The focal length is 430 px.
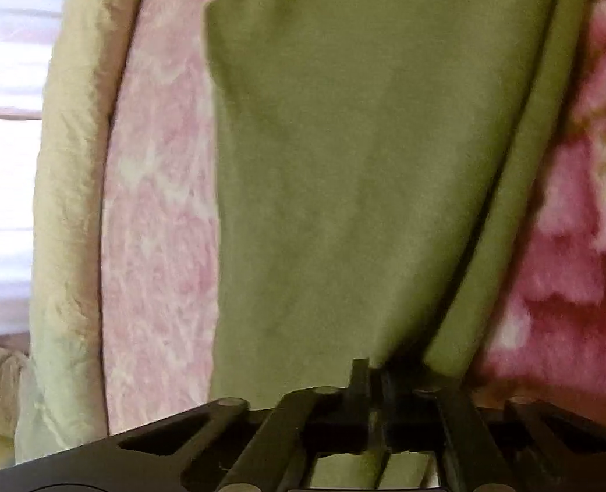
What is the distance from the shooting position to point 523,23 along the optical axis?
0.104 metres

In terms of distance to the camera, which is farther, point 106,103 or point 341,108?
point 106,103

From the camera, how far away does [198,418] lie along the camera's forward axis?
8.6cm

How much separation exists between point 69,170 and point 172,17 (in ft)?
1.074

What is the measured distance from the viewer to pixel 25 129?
1403 millimetres

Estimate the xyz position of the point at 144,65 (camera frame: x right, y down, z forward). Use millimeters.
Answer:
(-217, -238, 519)

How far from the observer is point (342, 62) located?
6.73 inches

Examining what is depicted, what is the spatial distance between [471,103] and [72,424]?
89.0 cm

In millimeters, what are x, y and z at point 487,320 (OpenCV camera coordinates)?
(59, 24, 130)

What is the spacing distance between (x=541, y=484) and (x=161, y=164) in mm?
440

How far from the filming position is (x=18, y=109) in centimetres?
135.3

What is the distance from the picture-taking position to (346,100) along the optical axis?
0.553 ft

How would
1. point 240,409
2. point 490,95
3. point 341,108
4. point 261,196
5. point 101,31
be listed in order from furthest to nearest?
point 101,31, point 261,196, point 341,108, point 490,95, point 240,409

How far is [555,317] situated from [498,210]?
0.133 ft

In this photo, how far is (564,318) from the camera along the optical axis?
0.119 meters

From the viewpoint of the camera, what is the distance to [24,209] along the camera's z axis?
1.506 m

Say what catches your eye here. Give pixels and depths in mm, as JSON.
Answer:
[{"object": "green garment", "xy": [368, 124], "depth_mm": 159}]

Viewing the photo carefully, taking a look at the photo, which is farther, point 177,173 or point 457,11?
point 177,173
